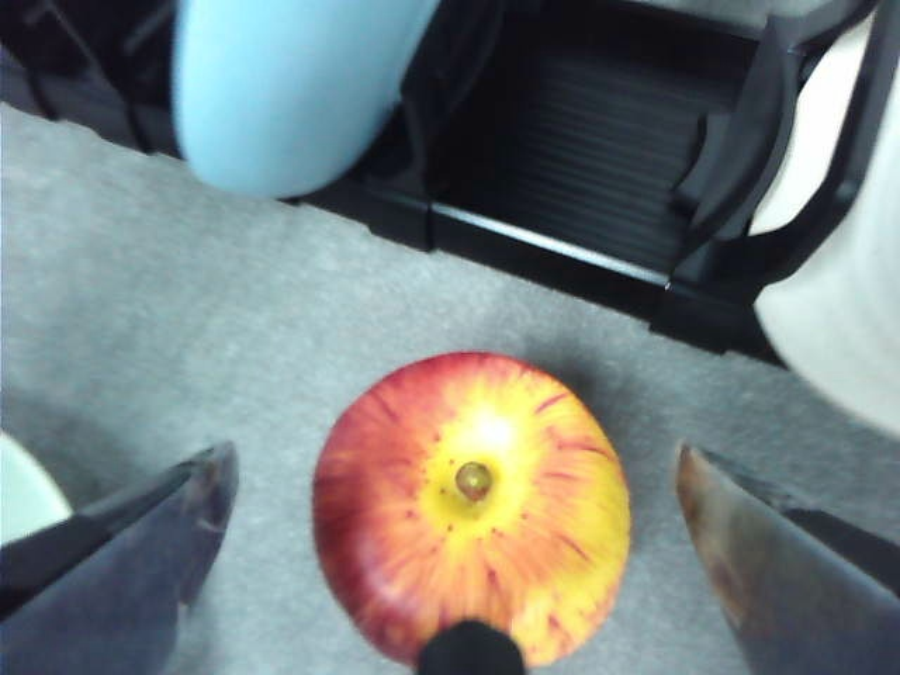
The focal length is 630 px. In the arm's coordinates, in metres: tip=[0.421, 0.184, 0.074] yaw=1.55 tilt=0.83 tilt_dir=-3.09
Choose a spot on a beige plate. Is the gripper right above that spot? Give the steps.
Beige plate: at (844, 310)
Going straight down, the gripper lands at: (460, 457)
Error right in the picture ≈ 0.090 m
Error up in the picture ≈ 0.036 m
Picture right, in the arm's axes = (cos(yaw), sin(yaw)) = (cos(1.55), sin(1.55)) = (0.021, 1.000)
Picture up, in the arm's axes = (-sin(yaw), cos(yaw)) = (-1.000, 0.021)
Move = error right * picture right + error up * picture up = 0.090 * (0.021, 1.000) + 0.036 * (-1.000, 0.021) = (-0.034, 0.091) m
New position = tip + move = (0.421, 0.184) + (-0.034, 0.091) = (0.387, 0.275) m
Distance to move = sqrt((-0.034)^2 + 0.091^2) = 0.097 m
Lined up (within 0.02 m)? 0.097 >= 0.02, so no
